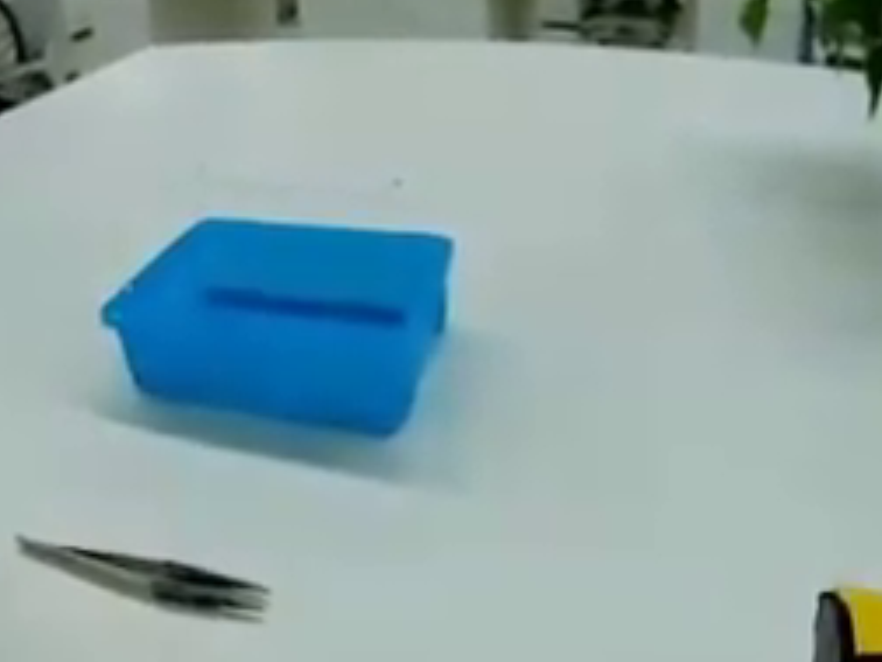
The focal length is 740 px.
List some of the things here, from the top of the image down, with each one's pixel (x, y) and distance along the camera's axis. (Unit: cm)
- blue plastic box: [302, 323]; 44.0 cm
- metal tweezers: [173, 586]; 27.1 cm

